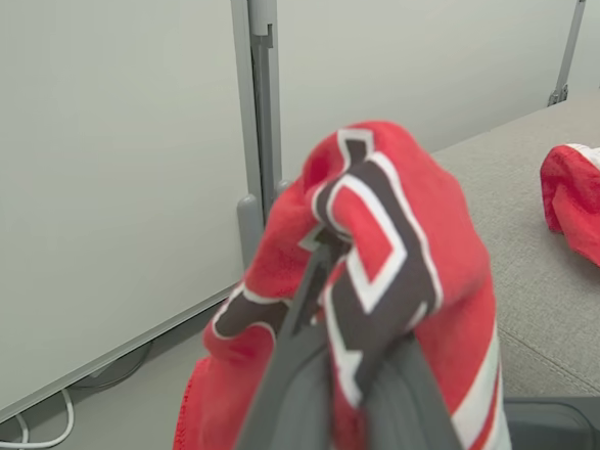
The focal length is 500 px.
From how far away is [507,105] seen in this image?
1294 mm

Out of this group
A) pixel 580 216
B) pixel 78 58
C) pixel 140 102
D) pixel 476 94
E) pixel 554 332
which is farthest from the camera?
pixel 476 94

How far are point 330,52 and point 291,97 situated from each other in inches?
4.06

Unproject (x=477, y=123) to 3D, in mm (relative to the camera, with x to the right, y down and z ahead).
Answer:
(455, -261, 1230)

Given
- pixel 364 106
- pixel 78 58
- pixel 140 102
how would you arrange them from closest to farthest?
1. pixel 78 58
2. pixel 140 102
3. pixel 364 106

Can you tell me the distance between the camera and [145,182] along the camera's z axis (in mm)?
706

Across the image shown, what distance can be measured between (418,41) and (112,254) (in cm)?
67.5

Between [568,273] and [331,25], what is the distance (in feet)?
1.84

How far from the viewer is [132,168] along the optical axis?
685 millimetres

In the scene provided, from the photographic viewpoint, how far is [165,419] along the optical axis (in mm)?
761

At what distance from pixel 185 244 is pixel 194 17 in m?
0.33

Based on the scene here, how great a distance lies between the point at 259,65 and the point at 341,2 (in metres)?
0.18

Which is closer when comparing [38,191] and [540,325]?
[540,325]

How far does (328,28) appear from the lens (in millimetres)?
803

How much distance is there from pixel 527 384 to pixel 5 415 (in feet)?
2.21

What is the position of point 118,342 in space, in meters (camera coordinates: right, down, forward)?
(-0.270, 0.176, 0.780)

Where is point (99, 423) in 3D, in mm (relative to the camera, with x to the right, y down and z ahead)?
(-290, 291, 761)

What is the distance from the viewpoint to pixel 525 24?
1.19 m

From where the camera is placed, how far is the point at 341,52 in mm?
842

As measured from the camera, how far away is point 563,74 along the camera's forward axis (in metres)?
1.44

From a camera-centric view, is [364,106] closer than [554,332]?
No

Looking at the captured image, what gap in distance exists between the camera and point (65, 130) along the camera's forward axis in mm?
614
